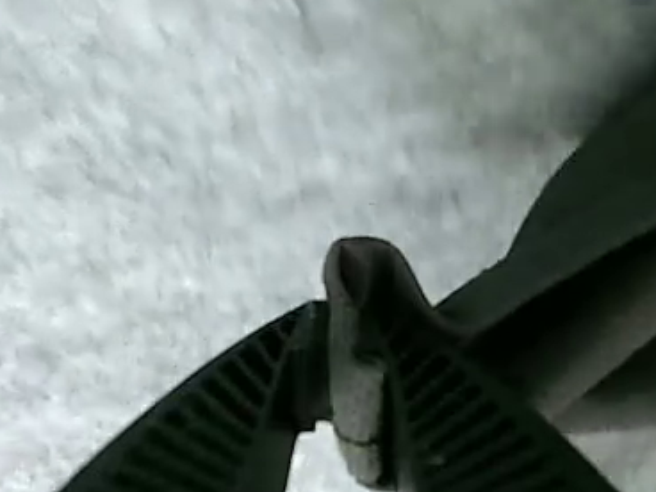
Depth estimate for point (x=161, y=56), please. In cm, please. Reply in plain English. The depth of point (x=161, y=56) is 12.9 cm.
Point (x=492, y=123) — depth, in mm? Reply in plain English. Point (x=492, y=123) sits 145 mm from the camera.
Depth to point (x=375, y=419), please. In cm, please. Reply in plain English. Relative to the camera, point (x=375, y=419) sits at a depth of 11.6 cm.
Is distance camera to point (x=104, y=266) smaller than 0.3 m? yes
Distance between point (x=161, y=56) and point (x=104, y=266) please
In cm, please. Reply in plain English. The distance from point (x=161, y=56) to point (x=104, y=266) is 5.4 cm.
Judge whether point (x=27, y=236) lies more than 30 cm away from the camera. no
